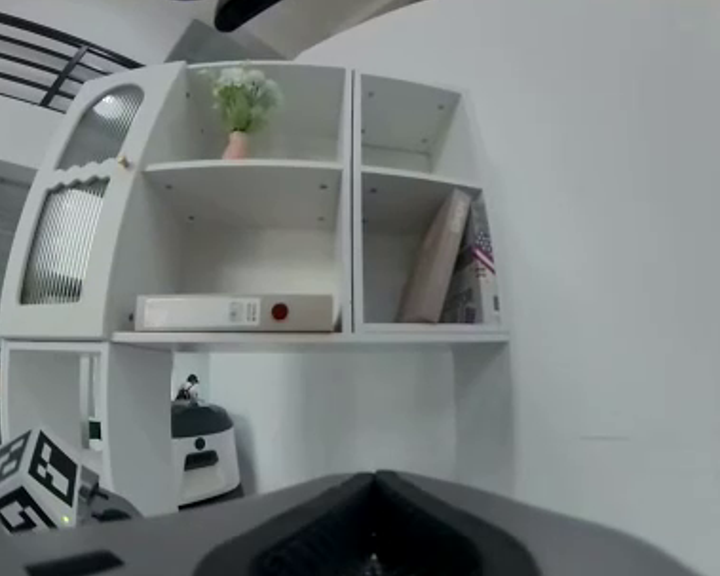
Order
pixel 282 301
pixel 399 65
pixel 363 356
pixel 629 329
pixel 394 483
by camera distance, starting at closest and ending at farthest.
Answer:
1. pixel 394 483
2. pixel 282 301
3. pixel 629 329
4. pixel 363 356
5. pixel 399 65

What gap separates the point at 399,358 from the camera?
866 mm

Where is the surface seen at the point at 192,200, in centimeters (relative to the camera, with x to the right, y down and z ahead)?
(-36.4, -19.7, 58.1)

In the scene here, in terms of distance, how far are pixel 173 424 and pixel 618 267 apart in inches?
62.05

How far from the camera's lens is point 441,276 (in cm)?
48.3

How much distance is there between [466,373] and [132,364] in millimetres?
694

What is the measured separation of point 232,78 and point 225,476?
56.81 inches

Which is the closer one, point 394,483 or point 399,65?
point 394,483

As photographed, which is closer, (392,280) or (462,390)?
(462,390)

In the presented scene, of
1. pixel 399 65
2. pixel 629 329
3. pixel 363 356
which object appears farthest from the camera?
pixel 399 65

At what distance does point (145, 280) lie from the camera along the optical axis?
50.1 cm

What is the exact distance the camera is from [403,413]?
811 mm

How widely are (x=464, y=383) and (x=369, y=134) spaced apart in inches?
28.77

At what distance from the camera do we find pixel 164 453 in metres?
0.491

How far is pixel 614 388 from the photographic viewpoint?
486 millimetres

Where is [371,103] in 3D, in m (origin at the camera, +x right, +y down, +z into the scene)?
(0.025, -0.484, 0.698)

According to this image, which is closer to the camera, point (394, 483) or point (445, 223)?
point (394, 483)

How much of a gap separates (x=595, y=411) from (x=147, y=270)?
101.7cm

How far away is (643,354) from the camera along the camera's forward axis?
18.20 inches

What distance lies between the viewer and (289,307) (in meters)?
0.432

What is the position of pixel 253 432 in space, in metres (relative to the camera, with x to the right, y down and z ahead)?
(-0.548, 0.717, 1.295)

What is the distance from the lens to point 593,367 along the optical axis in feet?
1.733

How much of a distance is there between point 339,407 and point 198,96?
1047 mm
